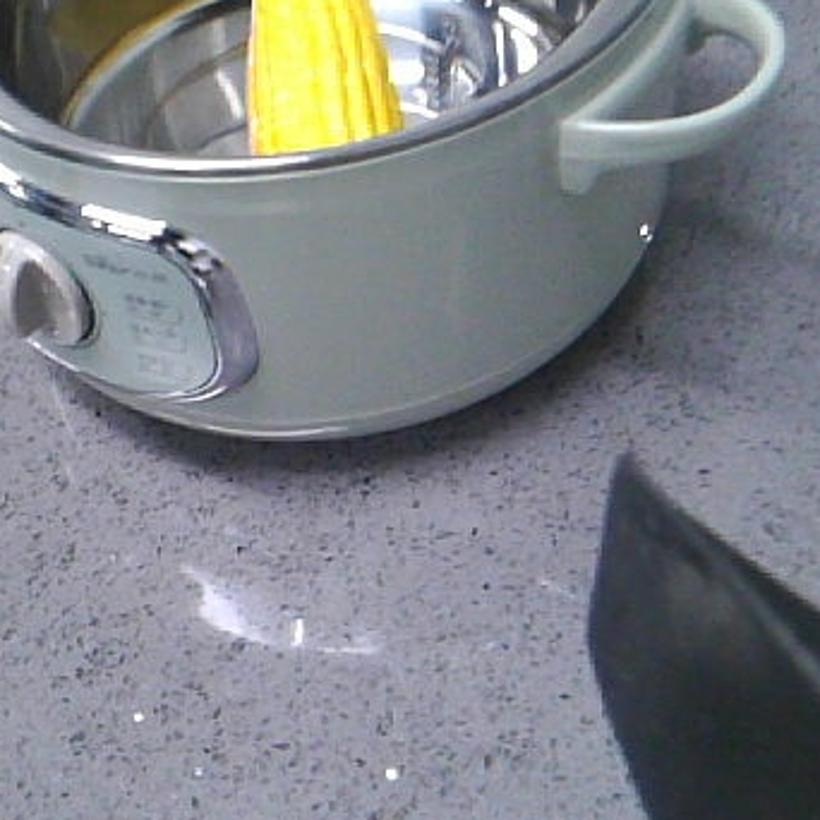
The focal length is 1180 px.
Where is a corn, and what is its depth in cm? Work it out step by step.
Location: (317, 70)
Opposite edges: (247, 47), (374, 22)
Span in the image = √((374 - 247)² + (47 - 22)²) = 129 px
Real span ≈ 4.4 cm
Distance from the camera = focal length × real span / span in the image = 1180 × 4.4 / 129 = 40.2 cm
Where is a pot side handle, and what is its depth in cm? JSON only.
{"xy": [600, 142], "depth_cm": 30.3}
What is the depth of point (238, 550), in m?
0.374
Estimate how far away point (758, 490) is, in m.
0.361
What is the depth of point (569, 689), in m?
0.328
